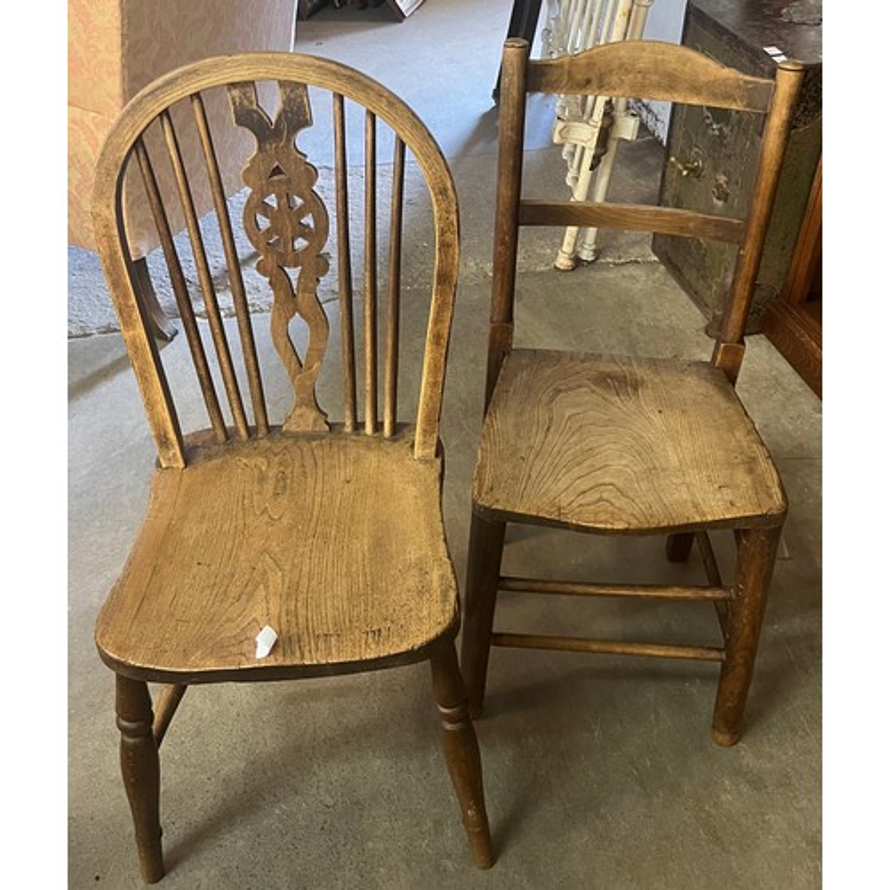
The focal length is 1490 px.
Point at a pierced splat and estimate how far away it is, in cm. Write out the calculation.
Pixel: (289, 237)
Edges: (253, 84), (310, 429)
Apparent size = sqrt((310 - 253)^2 + (429 - 84)^2) = 350 px
Actual size ≈ 40.1 cm
Distance from the camera = focal length * actual size / apparent size = 1490 * 40.1 / 350 = 170.7 cm
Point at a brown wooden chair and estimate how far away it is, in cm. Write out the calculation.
Pixel: (292, 474)
Edges: (157, 880), (285, 54)
Apparent size = sqrt((285 - 157)^2 + (880 - 54)^2) = 836 px
Actual size ≈ 94.5 cm
Distance from the camera = focal length * actual size / apparent size = 1490 * 94.5 / 836 = 168.4 cm
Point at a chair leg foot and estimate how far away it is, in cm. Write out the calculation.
Pixel: (744, 631)
Edges: (725, 746), (762, 529)
Apparent size = sqrt((762 - 725)^2 + (746 - 529)^2) = 220 px
Actual size ≈ 27.0 cm
Distance from the camera = focal length * actual size / apparent size = 1490 * 27.0 / 220 = 182.9 cm
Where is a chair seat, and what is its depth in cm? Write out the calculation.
Pixel: (285, 563)
Edges: (104, 609), (442, 524)
Apparent size = sqrt((442 - 104)^2 + (609 - 524)^2) = 349 px
Actual size ≈ 38.2 cm
Distance from the camera = focal length * actual size / apparent size = 1490 * 38.2 / 349 = 163.1 cm
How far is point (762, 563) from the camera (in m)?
1.760
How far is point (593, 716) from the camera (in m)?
1.995
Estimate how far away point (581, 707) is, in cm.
200.5
